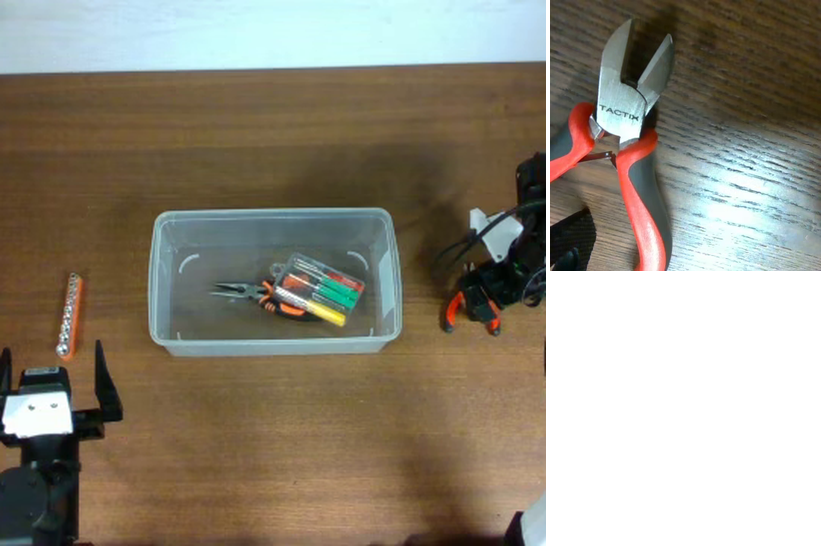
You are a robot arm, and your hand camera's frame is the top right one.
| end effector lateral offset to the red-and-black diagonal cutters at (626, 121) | Left: 1 inch |
